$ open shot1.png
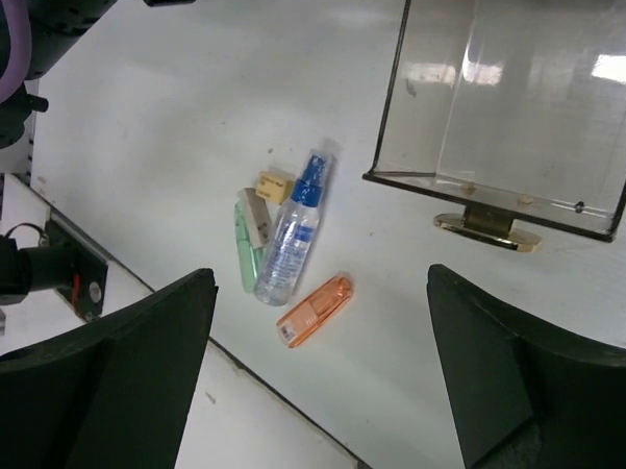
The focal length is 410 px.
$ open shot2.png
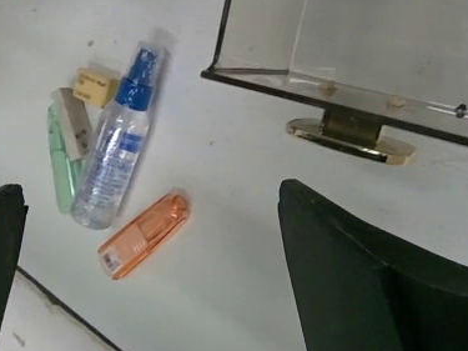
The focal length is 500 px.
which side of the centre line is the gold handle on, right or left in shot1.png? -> right
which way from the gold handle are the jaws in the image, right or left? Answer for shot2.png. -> left
